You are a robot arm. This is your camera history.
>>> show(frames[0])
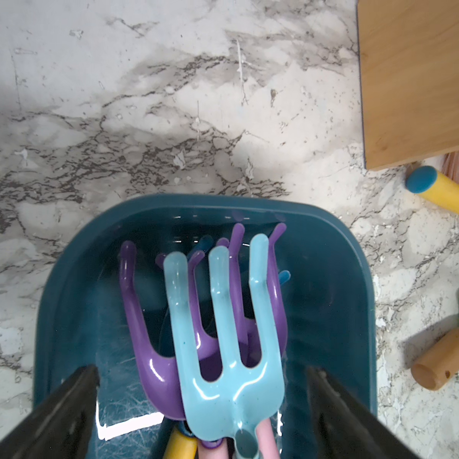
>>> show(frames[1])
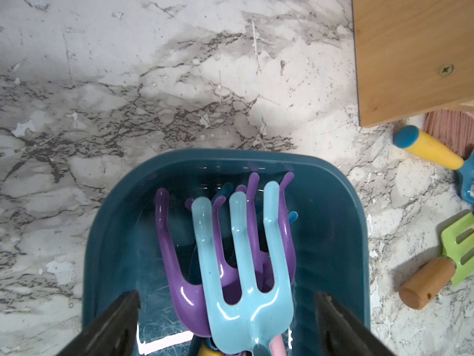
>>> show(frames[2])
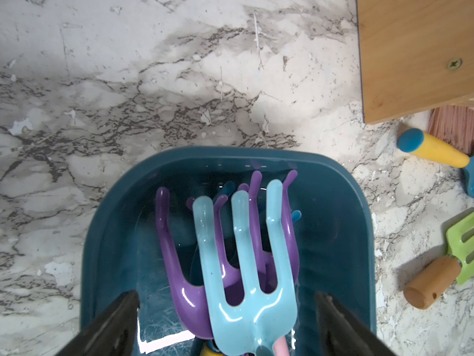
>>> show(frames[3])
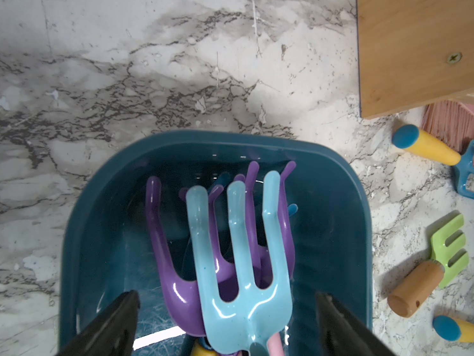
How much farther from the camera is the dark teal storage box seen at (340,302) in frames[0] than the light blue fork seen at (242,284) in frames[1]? 3.2 centimeters
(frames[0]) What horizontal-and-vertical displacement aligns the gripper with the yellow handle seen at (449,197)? right 23.5 centimeters and up 0.8 centimeters
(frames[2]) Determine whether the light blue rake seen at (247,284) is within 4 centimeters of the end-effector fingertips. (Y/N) Y
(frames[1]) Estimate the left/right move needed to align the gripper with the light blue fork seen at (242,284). right 1.0 centimeters
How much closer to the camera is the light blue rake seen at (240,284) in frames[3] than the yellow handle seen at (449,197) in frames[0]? 12.8 centimeters
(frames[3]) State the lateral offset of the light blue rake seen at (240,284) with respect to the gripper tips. right 0.8 centimeters
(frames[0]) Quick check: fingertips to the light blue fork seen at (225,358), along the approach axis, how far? 1.9 centimeters
